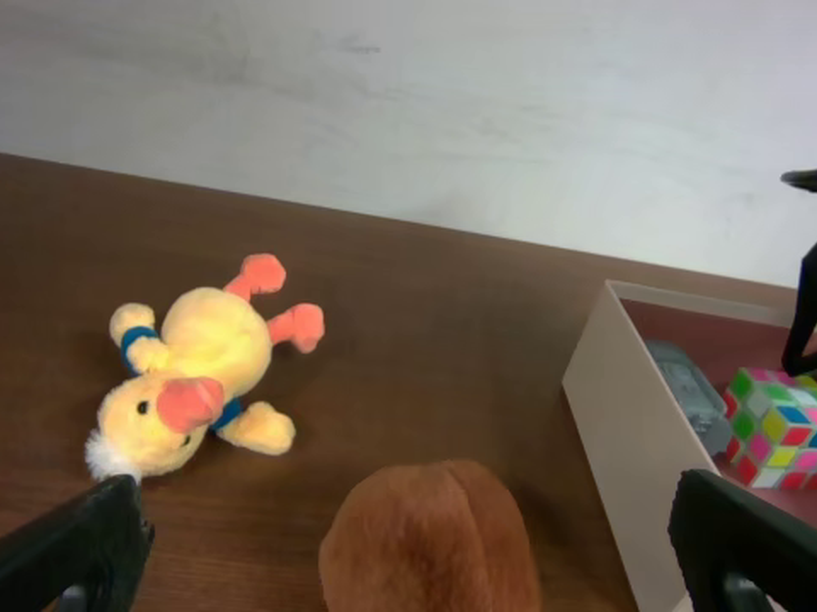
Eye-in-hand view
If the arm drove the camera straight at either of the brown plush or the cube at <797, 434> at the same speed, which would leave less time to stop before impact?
The brown plush.
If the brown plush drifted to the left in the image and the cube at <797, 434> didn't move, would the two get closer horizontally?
No.
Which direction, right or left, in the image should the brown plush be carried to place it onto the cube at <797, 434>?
Right.
